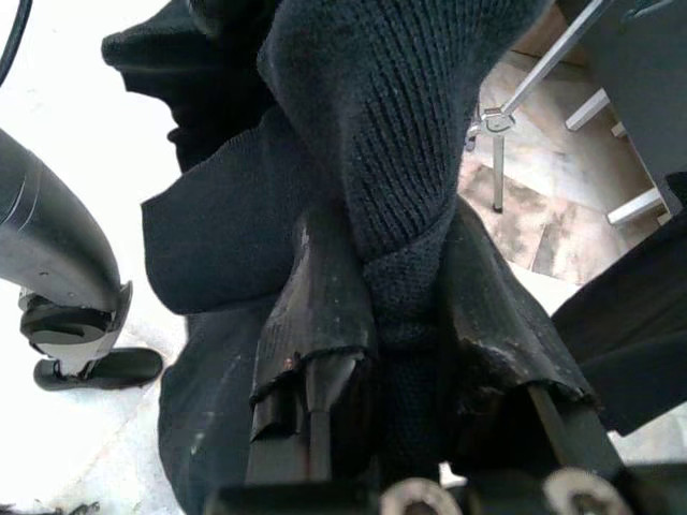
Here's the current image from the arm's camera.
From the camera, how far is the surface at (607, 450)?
Approximately 6.5 cm
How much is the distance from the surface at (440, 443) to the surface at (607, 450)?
Approximately 2.5 cm
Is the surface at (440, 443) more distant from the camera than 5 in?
No
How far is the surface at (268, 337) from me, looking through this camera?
Approximately 6.4 cm
